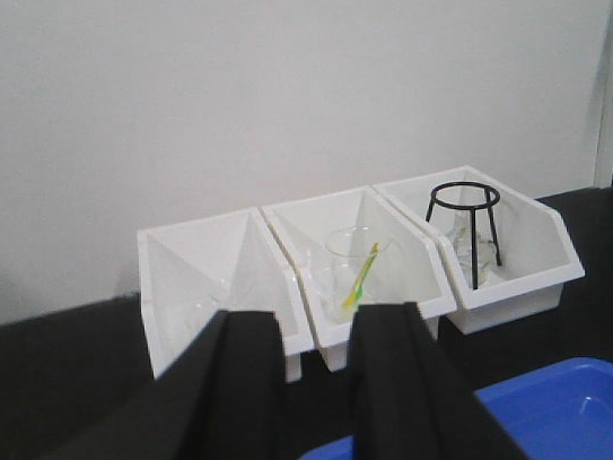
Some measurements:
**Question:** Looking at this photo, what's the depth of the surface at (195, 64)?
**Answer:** 68.0 cm

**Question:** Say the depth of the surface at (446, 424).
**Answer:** 8.0 cm

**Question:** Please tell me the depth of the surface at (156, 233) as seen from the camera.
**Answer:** 68.8 cm

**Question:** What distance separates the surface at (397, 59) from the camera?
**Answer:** 75.2 cm

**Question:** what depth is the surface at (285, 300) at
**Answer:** 56.4 cm

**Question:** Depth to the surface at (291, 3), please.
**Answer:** 68.3 cm

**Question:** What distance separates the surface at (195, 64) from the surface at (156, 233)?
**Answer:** 21.3 cm

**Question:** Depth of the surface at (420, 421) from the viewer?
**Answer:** 8.1 cm

